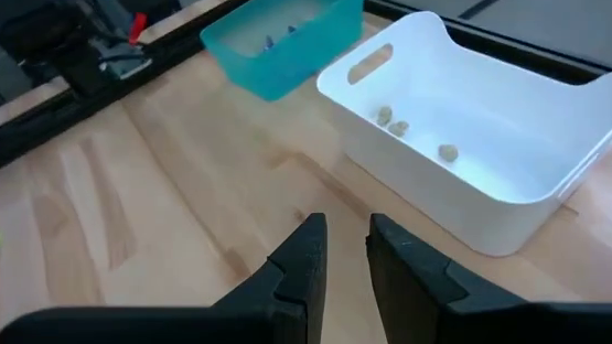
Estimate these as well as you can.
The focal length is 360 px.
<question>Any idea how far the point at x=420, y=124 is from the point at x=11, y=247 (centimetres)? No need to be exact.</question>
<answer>Looks like 44 centimetres.</answer>
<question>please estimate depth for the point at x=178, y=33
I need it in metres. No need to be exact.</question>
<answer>Roughly 0.58 metres from the viewpoint.</answer>
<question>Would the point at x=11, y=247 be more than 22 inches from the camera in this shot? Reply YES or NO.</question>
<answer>NO.</answer>
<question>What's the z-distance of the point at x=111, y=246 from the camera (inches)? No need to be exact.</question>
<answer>14 inches, roughly.</answer>
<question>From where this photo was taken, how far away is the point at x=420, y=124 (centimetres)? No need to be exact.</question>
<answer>The point at x=420, y=124 sits about 34 centimetres away.</answer>
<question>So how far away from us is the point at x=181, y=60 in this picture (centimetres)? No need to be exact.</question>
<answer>Depth: 55 centimetres.</answer>
